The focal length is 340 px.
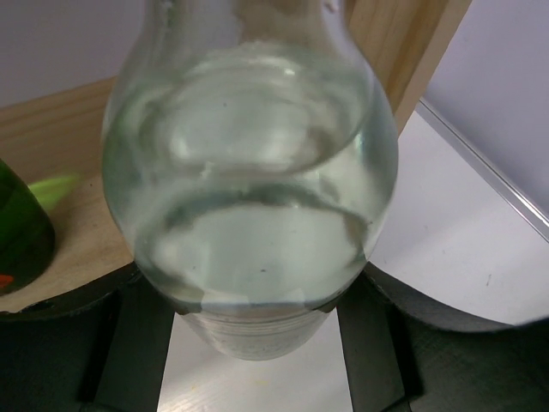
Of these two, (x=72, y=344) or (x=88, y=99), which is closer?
(x=72, y=344)

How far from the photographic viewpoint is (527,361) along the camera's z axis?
40 mm

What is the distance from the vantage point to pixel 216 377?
362 millimetres

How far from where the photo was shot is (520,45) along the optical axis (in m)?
0.482

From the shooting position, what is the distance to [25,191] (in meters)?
0.180

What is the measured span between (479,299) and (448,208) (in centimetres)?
13.5

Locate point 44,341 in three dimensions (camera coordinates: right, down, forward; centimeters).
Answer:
(-3.9, 2.3, 5.7)

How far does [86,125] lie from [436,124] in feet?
1.845

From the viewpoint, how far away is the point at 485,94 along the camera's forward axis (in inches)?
21.76

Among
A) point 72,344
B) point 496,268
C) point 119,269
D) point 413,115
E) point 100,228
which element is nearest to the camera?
point 72,344

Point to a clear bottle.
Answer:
(249, 197)

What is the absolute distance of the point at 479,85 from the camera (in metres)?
0.557

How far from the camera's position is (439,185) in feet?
1.676

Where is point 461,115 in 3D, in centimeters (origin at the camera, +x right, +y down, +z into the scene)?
(34.3, -16.8, 60.4)

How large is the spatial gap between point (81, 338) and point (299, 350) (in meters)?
0.347

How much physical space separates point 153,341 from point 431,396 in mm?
82

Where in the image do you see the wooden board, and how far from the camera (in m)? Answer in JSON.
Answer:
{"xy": [73, 129], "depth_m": 0.250}

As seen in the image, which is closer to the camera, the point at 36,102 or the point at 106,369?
the point at 106,369

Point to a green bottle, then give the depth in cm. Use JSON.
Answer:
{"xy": [21, 232], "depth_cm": 17.5}

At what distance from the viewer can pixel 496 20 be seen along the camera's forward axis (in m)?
0.496
